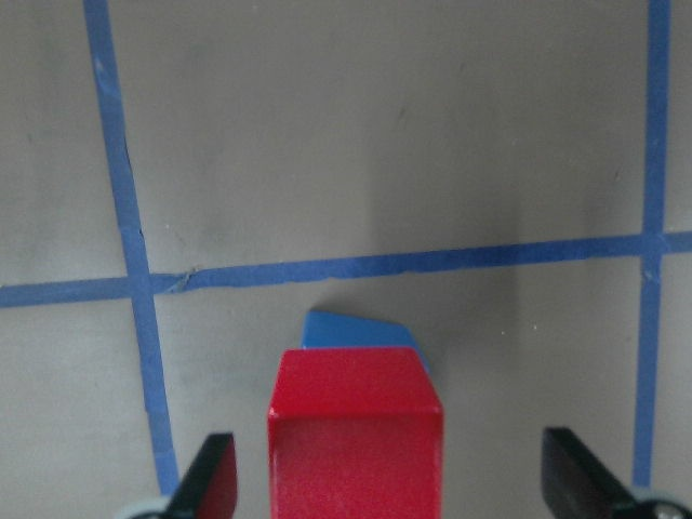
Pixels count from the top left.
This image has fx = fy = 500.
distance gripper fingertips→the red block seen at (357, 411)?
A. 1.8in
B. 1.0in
B.
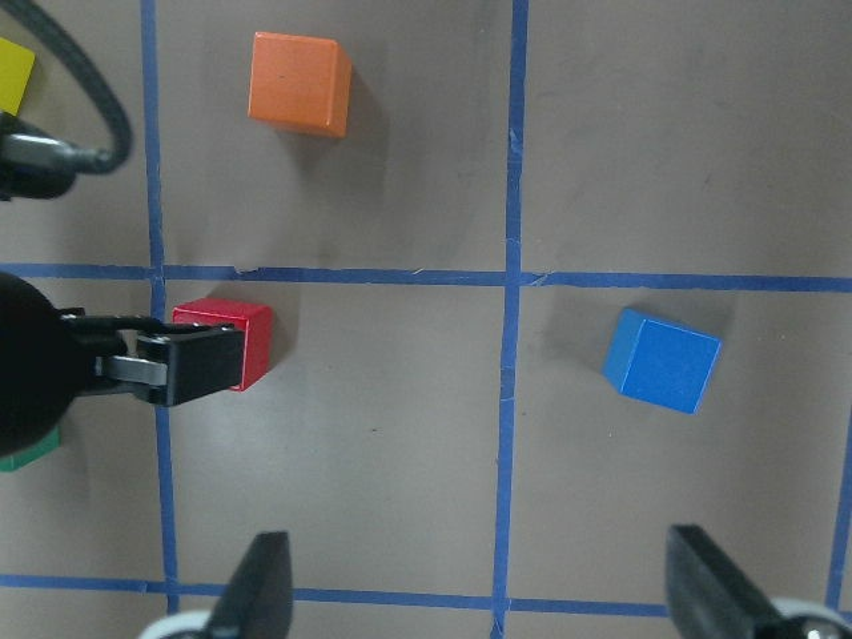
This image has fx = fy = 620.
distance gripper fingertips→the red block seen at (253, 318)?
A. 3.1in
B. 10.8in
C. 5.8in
B.
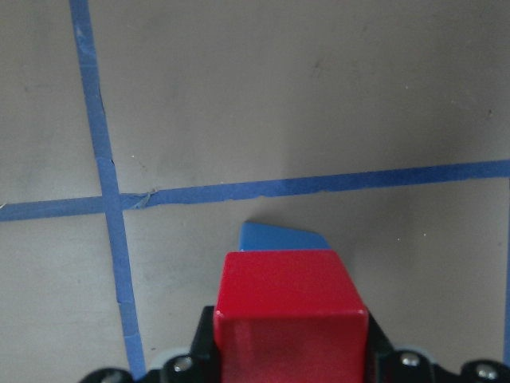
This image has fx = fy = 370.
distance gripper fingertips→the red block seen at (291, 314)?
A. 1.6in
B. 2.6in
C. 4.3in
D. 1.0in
A.
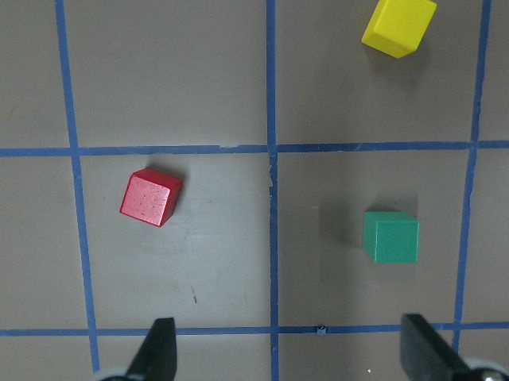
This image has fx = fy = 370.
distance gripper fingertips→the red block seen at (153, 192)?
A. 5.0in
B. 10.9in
B.
